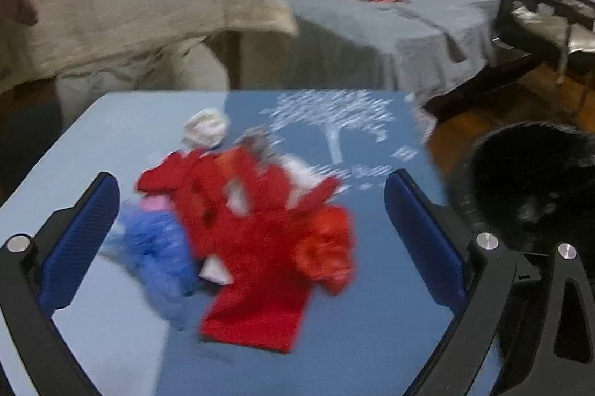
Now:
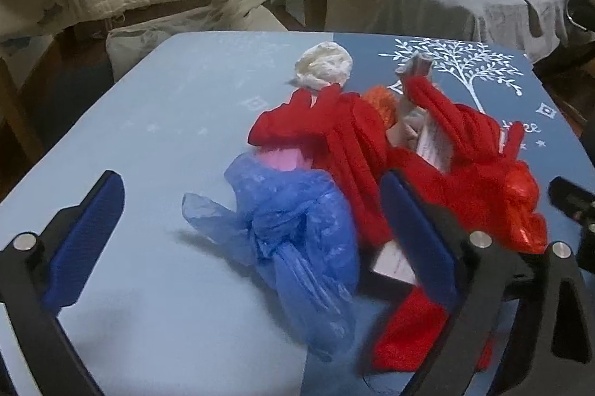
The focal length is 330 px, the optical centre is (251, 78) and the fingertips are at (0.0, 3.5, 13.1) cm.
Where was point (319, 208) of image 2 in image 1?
[163, 234]
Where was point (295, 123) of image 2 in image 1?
[164, 178]
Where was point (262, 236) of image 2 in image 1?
[133, 250]
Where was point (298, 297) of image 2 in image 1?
[155, 289]
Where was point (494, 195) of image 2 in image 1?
[280, 234]
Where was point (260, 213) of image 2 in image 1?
[130, 236]
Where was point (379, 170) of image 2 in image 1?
[208, 212]
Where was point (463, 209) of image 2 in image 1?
[257, 242]
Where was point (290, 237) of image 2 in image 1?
[149, 250]
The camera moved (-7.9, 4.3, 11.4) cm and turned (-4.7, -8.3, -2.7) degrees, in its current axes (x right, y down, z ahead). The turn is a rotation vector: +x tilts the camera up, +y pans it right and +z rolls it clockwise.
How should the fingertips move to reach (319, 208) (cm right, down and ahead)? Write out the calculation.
Match in image 1: (163, 234)
Lens distortion: too large to triangulate
Depth by eye ~ 15.9 cm
Right of the camera ~ 3.5 cm
Down from the camera ~ 6.7 cm
From the fingertips = (right, down, depth) - fingertips = (3.5, 6.7, 15.9) - (0.0, 3.5, 13.1) = (3.5, 3.2, 2.8) cm
Between the fingers? no
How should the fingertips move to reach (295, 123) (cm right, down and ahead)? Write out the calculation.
Match in image 1: (164, 178)
Lens distortion: too large to triangulate
Depth by eye ~ 22.3 cm
Right of the camera = (x - centre x) * depth / focal length = (295 - 251) * 22.3 / 330 = 3.0 cm
Down from the camera = (y - centre y) * depth / focal length = (123 - 78) * 22.3 / 330 = 3.0 cm
From the fingertips = (right, down, depth) - fingertips = (3.0, 3.0, 22.3) - (0.0, 3.5, 13.1) = (3.0, -0.5, 9.2) cm
Between the fingers? no
